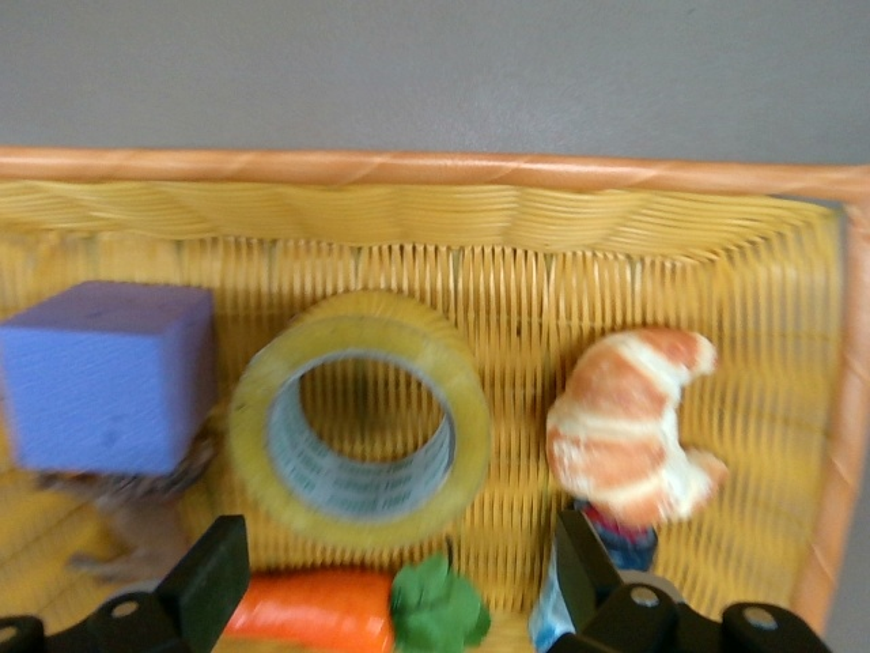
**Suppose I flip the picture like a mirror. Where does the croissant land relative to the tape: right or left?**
left

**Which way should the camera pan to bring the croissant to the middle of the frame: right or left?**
right

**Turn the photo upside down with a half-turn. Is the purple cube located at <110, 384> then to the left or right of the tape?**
right

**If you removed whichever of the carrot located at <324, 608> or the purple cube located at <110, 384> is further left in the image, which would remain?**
the carrot

